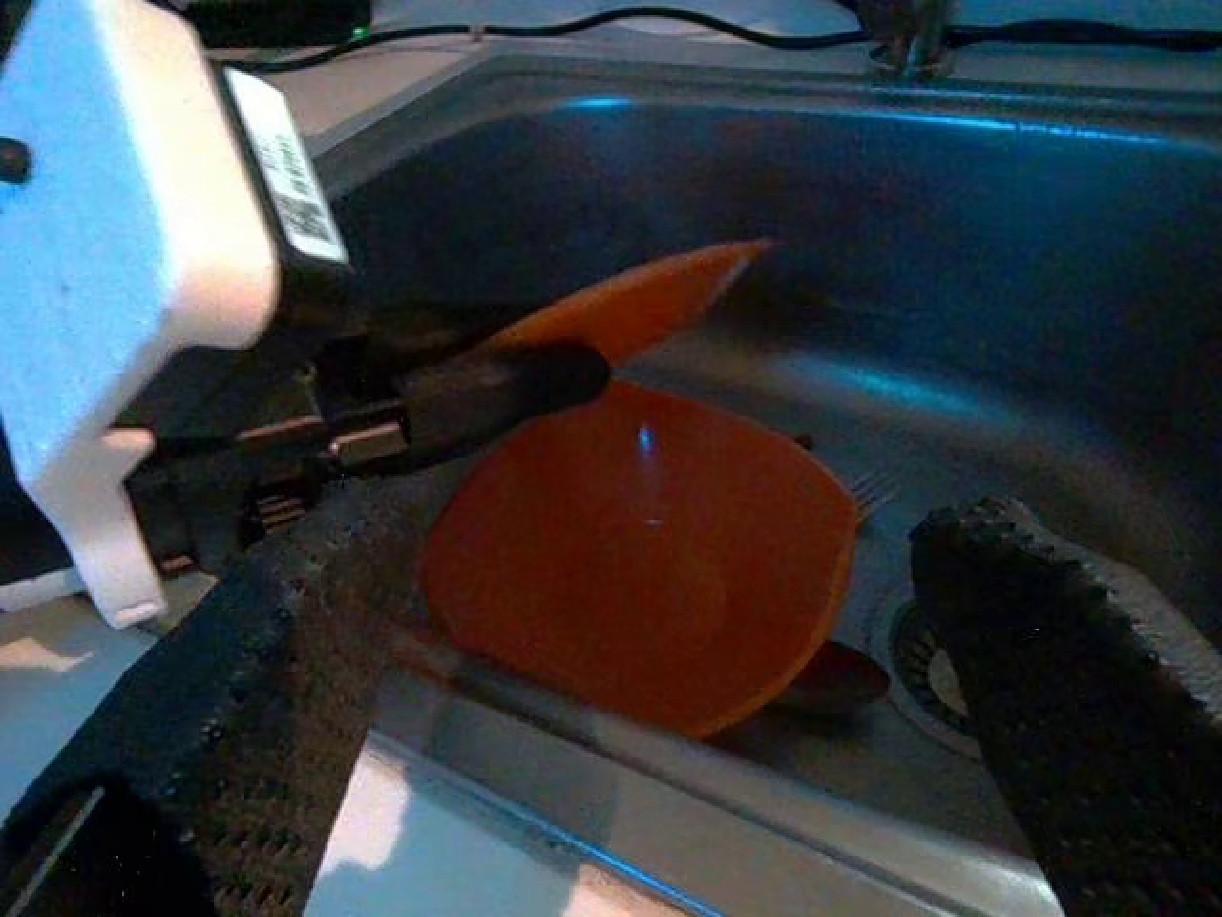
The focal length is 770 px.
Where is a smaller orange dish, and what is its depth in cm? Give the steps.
Position in the image: (646, 553)
Opposite edges: (471, 479), (829, 627)
Apparent size = sqrt((829 - 471)**2 + (627 - 479)**2) = 387 px
Physical size ~ 18.6 cm
Distance from the camera = focal length * physical size / apparent size = 770 * 18.6 / 387 = 37.0 cm
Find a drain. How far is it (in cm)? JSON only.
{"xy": [927, 698], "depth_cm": 36.9}
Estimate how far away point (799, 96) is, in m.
0.412
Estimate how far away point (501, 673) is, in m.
0.180
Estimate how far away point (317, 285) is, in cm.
9.3
